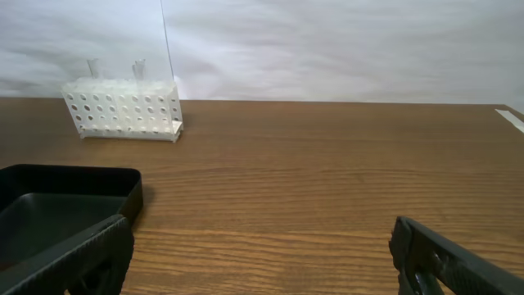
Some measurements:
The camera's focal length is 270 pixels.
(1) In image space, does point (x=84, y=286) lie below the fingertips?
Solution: Yes
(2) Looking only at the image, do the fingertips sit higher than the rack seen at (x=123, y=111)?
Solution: No
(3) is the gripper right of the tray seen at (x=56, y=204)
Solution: Yes
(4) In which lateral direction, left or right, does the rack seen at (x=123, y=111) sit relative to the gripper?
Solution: Left
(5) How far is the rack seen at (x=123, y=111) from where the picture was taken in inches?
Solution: Approximately 17.5 inches
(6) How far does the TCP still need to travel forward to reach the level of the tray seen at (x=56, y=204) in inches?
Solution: Approximately 6.2 inches
